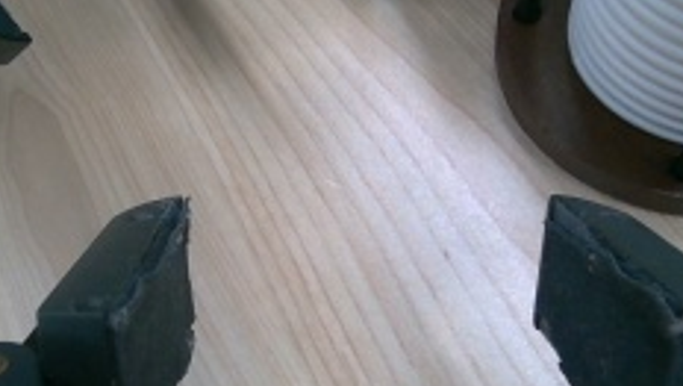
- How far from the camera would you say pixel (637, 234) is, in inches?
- approx. 3.5 inches
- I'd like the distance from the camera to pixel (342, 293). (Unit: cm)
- approx. 18.0 centimetres
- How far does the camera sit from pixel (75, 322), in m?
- approx. 0.064 metres
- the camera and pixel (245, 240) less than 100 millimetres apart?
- nope
